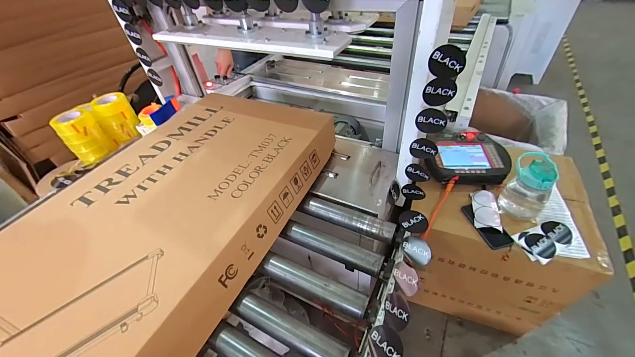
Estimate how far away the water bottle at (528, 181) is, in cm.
85.7
